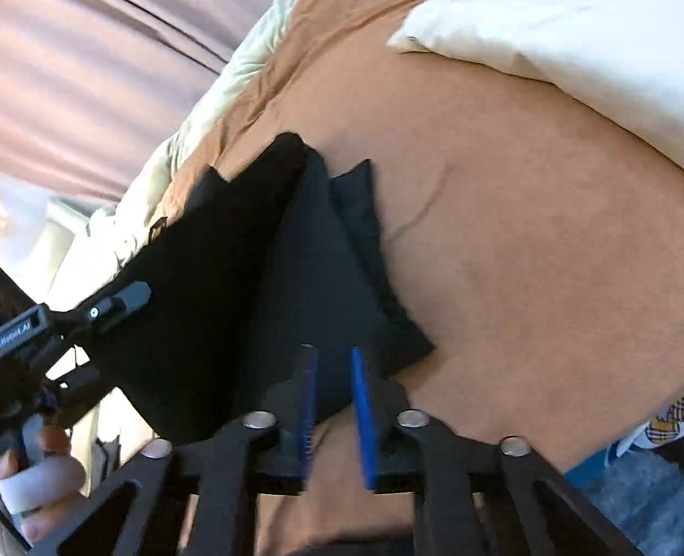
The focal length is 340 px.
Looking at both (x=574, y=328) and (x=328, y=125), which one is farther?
(x=328, y=125)

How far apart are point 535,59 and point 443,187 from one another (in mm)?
121

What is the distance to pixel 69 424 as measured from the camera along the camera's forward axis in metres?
0.15

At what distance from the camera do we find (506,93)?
0.22 m

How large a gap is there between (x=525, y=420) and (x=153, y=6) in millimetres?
1772

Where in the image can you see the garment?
[272,263]

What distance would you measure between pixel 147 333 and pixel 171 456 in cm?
17.5

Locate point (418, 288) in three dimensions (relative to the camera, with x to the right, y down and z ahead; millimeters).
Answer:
(50, 7, 218)

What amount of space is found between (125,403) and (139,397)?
71.0 centimetres

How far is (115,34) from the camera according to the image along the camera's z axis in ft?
3.23

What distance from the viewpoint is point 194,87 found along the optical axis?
52.78 inches

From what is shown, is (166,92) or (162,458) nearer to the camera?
(162,458)

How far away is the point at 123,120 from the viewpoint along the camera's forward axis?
4.317 ft

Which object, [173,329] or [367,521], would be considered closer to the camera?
[367,521]

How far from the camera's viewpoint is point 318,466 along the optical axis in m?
0.21

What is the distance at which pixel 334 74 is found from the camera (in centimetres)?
49.0

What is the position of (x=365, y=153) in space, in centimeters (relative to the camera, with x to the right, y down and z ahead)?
(2.4, -12.6, 32.6)

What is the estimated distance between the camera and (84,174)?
4.663 feet
